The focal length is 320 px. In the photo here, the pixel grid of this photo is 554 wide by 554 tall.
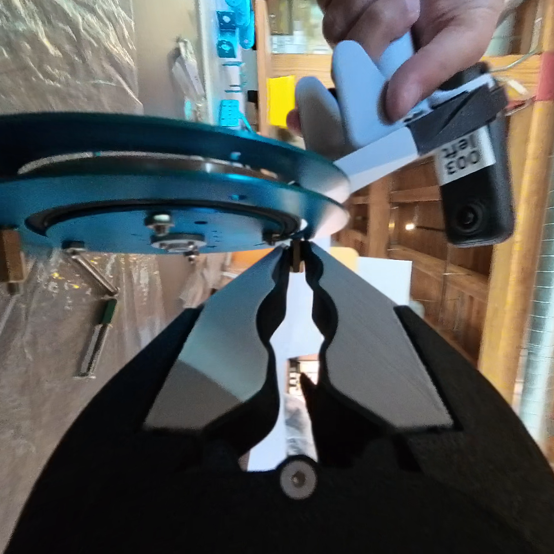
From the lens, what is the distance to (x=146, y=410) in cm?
6.9

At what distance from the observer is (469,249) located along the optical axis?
4363mm

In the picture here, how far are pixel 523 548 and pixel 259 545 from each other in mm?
37

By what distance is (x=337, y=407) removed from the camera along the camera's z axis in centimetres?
6.8

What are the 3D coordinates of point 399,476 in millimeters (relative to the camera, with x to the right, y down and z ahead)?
(20, 33, 50)

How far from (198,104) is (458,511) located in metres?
0.382

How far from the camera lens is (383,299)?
95 mm

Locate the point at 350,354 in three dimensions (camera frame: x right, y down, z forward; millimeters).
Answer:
(19, 20, 78)

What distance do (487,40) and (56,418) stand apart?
0.270m

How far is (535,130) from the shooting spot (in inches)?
93.35

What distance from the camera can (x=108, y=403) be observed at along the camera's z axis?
0.071 meters

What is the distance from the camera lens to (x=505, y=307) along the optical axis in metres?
2.681

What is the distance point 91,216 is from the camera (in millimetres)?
89

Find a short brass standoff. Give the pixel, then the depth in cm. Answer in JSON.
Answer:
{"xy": [296, 259], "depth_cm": 13.2}

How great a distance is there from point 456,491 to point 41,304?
0.492 feet
